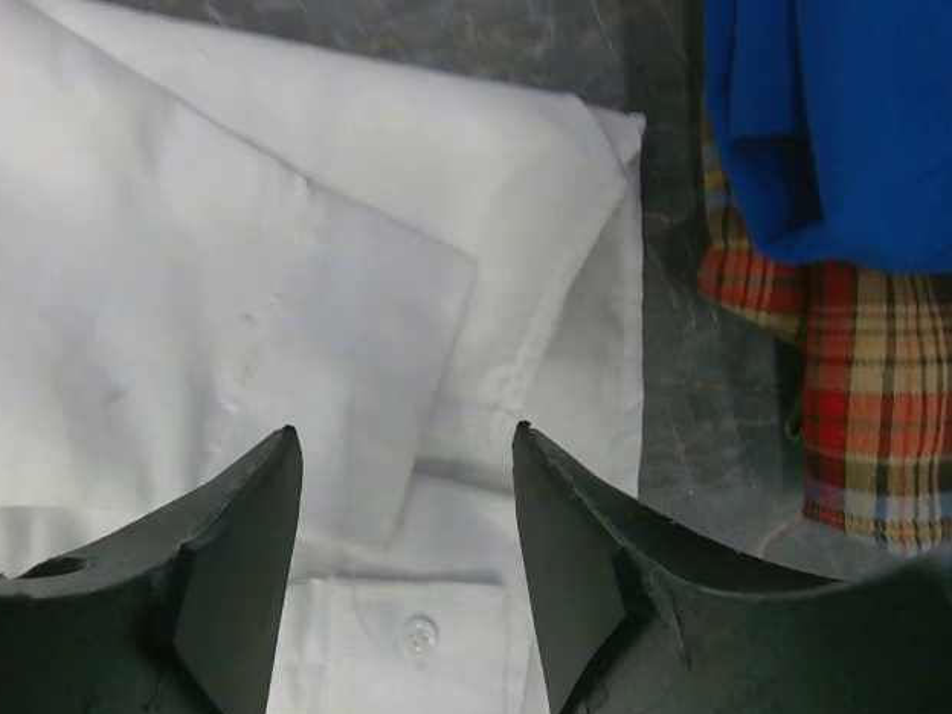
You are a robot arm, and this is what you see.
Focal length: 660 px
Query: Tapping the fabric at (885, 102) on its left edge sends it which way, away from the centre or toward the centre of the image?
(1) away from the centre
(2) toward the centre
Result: 1
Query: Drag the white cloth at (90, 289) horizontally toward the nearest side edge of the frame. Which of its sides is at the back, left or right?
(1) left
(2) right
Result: 2
